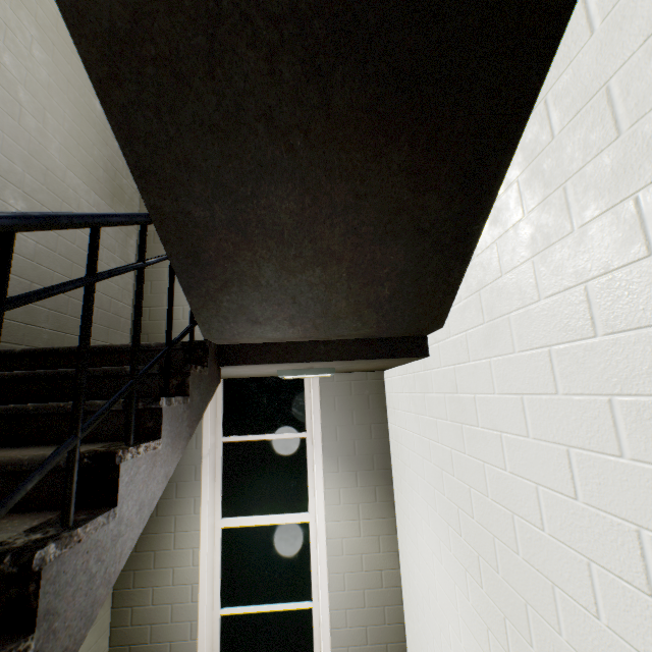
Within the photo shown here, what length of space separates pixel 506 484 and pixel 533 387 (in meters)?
0.51

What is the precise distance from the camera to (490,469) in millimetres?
1572

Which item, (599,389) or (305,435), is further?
(305,435)

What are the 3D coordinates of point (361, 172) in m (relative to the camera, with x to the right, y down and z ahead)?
(0.14, -0.62, 1.31)

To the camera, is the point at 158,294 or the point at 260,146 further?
the point at 158,294

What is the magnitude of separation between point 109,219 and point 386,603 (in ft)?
13.9

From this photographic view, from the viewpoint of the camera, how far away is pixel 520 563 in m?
1.37

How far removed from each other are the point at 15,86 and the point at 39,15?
32.1 inches

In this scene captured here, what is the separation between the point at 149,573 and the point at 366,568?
2.28 m

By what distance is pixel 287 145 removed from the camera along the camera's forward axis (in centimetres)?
122

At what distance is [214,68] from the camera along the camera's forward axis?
104 centimetres

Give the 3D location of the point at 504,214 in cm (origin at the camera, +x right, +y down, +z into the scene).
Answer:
(75, -47, 137)

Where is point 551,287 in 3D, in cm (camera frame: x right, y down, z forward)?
(78, -13, 112)

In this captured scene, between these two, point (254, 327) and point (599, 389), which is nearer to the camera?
point (599, 389)

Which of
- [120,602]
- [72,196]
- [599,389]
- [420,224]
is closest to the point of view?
[599,389]

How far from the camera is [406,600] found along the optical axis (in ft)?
10.7

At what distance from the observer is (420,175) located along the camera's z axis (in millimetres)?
1333

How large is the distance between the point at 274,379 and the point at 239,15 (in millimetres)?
3470

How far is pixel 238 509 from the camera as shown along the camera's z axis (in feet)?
12.2

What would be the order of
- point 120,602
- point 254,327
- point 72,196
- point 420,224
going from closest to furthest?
point 420,224 → point 254,327 → point 72,196 → point 120,602

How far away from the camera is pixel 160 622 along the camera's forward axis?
3.32 metres

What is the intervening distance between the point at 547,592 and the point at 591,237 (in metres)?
1.27

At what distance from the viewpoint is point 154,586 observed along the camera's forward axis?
3.38 m
